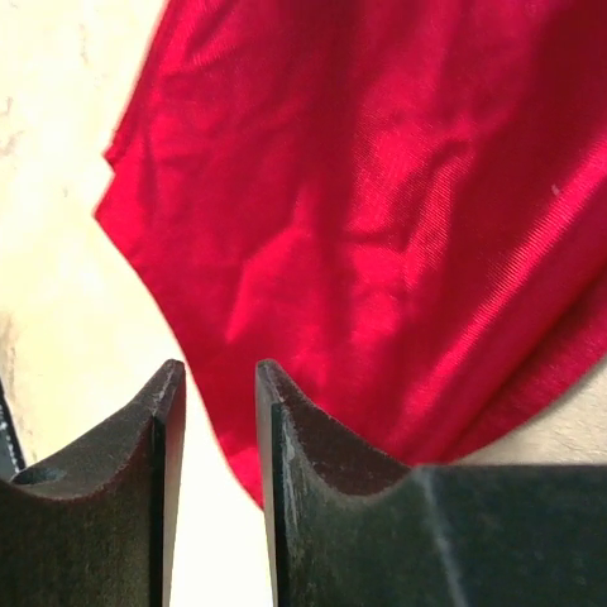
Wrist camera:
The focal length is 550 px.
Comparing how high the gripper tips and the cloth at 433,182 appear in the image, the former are lower.
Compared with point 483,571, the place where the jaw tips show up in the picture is higher.
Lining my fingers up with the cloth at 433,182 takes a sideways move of 2.5 inches right.
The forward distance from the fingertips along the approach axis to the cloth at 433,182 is 1.9 inches.
